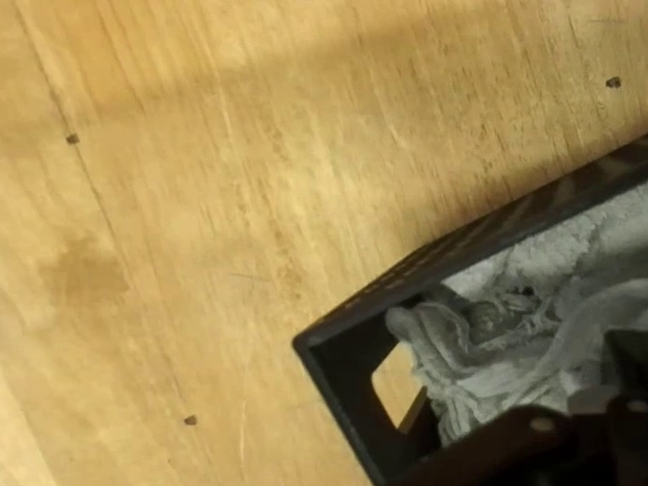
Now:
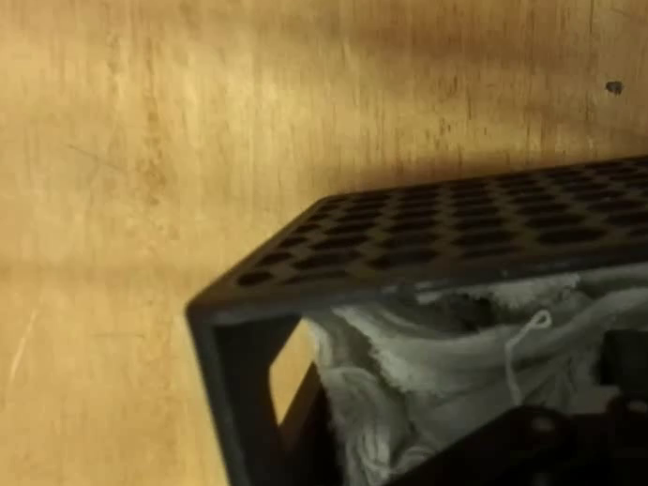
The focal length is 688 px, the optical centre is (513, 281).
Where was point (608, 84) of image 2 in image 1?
[607, 82]
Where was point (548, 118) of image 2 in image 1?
[567, 128]
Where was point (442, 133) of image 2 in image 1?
[486, 171]
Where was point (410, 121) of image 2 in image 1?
[459, 171]
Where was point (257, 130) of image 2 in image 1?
[351, 218]
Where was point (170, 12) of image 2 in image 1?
[267, 155]
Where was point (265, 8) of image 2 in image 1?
[329, 127]
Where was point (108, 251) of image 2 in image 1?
[278, 343]
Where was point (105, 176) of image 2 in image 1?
[260, 289]
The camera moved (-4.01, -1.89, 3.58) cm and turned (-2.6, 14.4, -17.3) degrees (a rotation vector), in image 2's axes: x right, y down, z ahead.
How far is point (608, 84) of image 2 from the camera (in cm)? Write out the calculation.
In image 1: (607, 82)
Lens distortion: small
Corrected for the turn = (607, 82) rotated by (2.6, -14.4, 17.3) degrees = (496, 62)
Disparity in x = 496 - 608 = -112 px
Pixels from centre = 496 - 513 = -17 px
Depth = (focal length · move right - pixels from centre · move ahead) / disparity = (688 · (-4.01) - (-17) · 3.58) / (-112) = (-2758.88 - (-60.86)) / (-112) = -2698.02 / (-112) = 24.1 cm
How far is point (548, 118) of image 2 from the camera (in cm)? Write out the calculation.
In image 1: (567, 128)
Lens distortion: small
Corrected for the turn = (567, 128) rotated by (2.6, -14.4, 17.3) degrees = (444, 92)
Disparity in x = 444 - 548 = -104 px
Pixels from centre = 444 - 513 = -69 px
Depth = (focal length · move right - pixels from centre · move ahead) / disparity = (688 · (-4.01) - (-69) · 3.58) / (-104) = (-2758.88 - (-247.02)) / (-104) = -2511.86 / (-104) = 24.2 cm
